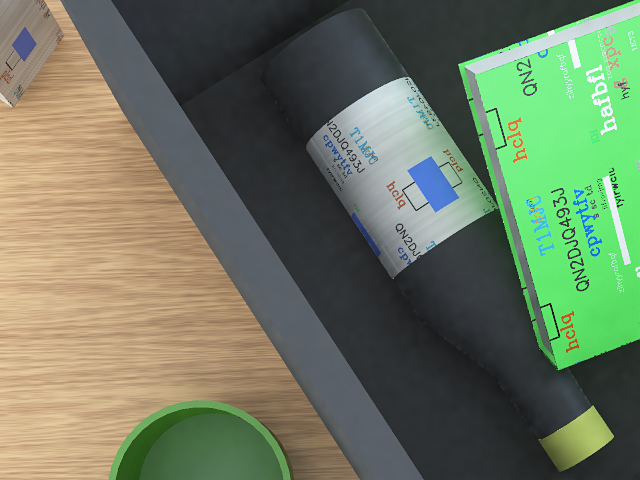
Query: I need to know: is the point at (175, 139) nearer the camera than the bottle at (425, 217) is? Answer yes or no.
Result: yes
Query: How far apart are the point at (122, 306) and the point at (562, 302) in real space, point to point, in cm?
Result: 21.9
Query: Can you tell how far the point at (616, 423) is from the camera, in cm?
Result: 68.0
